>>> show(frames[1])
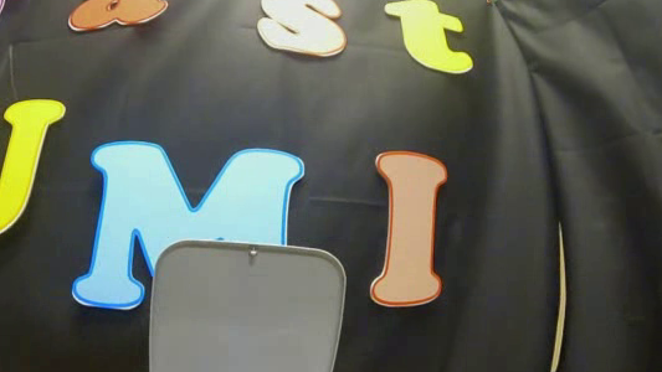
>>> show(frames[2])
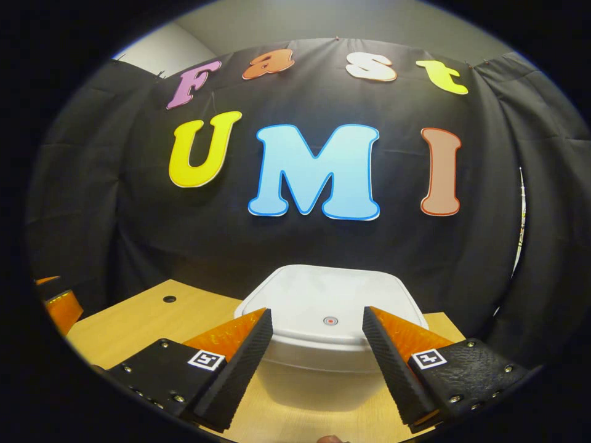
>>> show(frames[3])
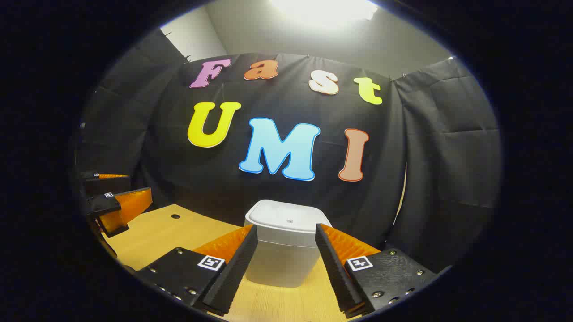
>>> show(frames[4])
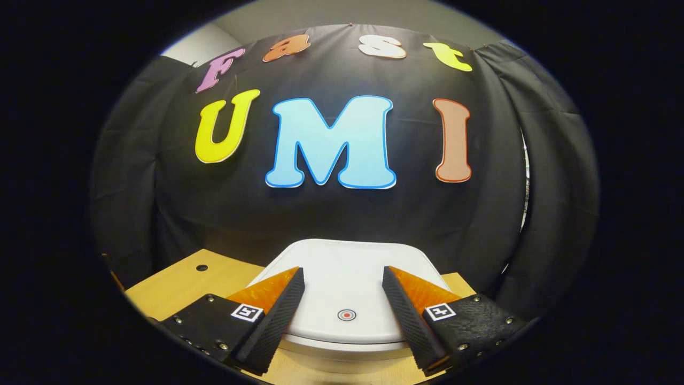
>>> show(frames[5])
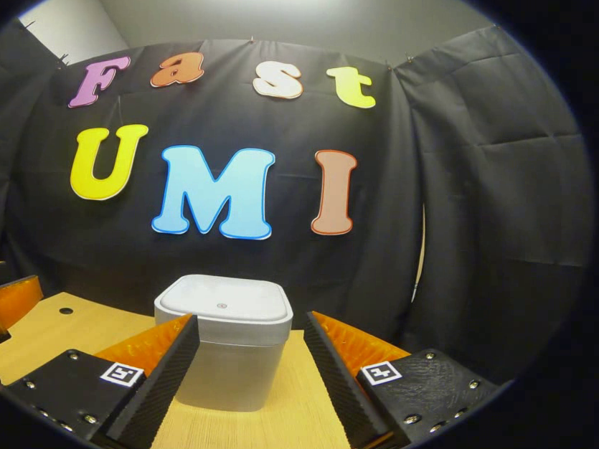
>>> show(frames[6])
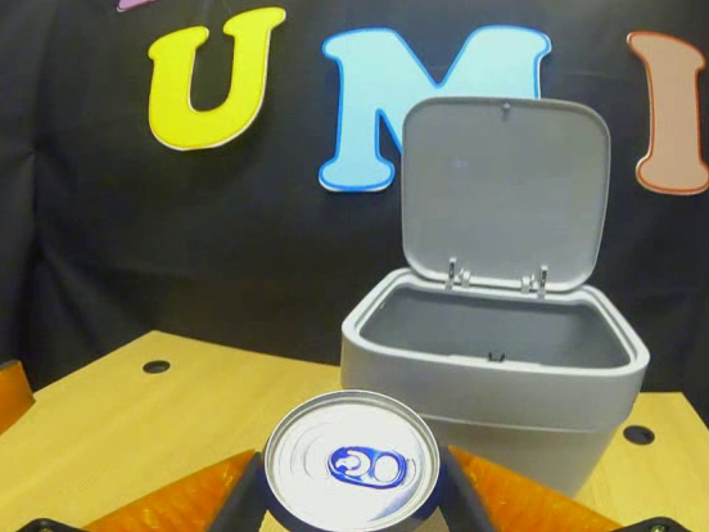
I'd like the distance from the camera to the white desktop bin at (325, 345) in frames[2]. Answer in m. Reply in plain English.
Along the camera's viewing axis, the white desktop bin at (325, 345) in frames[2] is 0.141 meters out.
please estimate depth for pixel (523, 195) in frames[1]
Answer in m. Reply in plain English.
In camera coordinates, pixel (523, 195) in frames[1] has a depth of 0.794 meters.
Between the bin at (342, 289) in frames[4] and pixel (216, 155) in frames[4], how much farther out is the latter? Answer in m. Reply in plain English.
The difference in camera distance, pixel (216, 155) in frames[4] minus the bin at (342, 289) in frames[4], is 0.307 meters.
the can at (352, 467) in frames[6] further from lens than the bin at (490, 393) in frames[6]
No
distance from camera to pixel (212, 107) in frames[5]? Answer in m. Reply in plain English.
The camera is separated from pixel (212, 107) in frames[5] by 0.642 meters.
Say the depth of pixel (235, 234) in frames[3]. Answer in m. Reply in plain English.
The camera is separated from pixel (235, 234) in frames[3] by 0.117 meters.
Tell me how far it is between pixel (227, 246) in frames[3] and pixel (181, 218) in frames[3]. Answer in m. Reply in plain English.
Pixel (227, 246) in frames[3] and pixel (181, 218) in frames[3] sit about 0.780 meters from each other.
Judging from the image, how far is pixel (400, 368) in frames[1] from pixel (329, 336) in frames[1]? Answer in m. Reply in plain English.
Pixel (400, 368) in frames[1] and pixel (329, 336) in frames[1] sit about 0.380 meters from each other.
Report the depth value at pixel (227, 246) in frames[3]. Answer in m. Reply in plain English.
The range from the camera to pixel (227, 246) in frames[3] is 0.092 meters.
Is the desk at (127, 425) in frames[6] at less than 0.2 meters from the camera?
No
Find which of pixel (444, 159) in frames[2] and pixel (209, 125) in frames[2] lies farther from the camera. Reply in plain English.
Of pixel (444, 159) in frames[2] and pixel (209, 125) in frames[2], the camera is farther from pixel (209, 125) in frames[2].
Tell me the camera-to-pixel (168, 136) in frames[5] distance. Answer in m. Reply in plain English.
From the lens, pixel (168, 136) in frames[5] is about 0.598 meters away.
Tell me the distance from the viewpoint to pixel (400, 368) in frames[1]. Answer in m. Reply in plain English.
From where the picture was taken, pixel (400, 368) in frames[1] is about 0.675 meters away.
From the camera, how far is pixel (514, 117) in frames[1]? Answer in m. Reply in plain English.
Pixel (514, 117) in frames[1] lies at roughly 0.855 meters from the camera.
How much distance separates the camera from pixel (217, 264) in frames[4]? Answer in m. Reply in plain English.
The estimated depth of pixel (217, 264) in frames[4] from the camera is 0.522 meters.
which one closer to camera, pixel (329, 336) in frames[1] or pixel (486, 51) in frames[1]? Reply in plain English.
Depth-wise, of pixel (329, 336) in frames[1] and pixel (486, 51) in frames[1], the nearer is pixel (329, 336) in frames[1].
